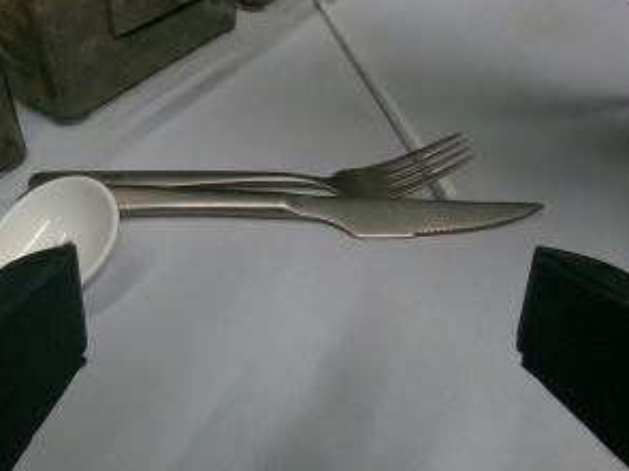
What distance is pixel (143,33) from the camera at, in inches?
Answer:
8.8 inches
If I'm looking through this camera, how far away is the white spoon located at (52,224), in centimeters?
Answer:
16.2 centimeters
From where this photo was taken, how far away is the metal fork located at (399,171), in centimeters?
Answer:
23.7 centimeters
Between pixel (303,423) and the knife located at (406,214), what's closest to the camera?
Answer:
Pixel (303,423)
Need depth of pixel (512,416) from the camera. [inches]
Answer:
6.5 inches
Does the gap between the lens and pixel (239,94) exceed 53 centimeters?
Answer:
No
